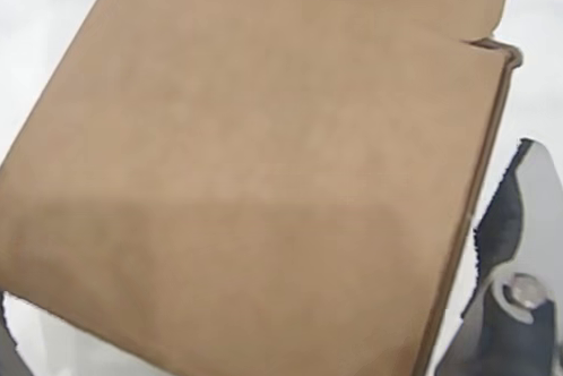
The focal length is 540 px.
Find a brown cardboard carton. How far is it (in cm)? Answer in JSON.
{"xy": [242, 178], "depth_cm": 9.7}
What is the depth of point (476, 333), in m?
0.080
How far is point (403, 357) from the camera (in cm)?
8.7
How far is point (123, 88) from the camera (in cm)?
10.5
